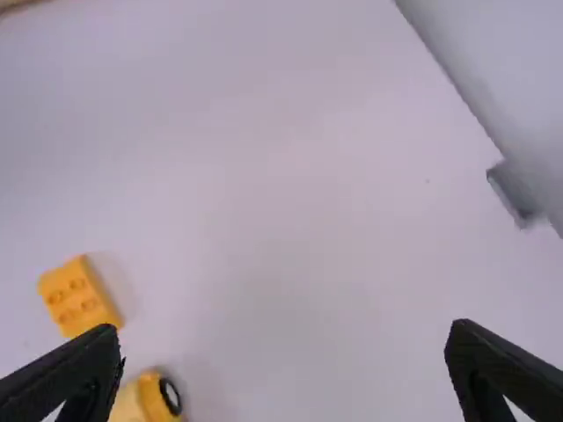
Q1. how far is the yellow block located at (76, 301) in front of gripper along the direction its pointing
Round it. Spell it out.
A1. twelve centimetres

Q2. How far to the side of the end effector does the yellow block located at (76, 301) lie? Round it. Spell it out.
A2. left: fourteen centimetres

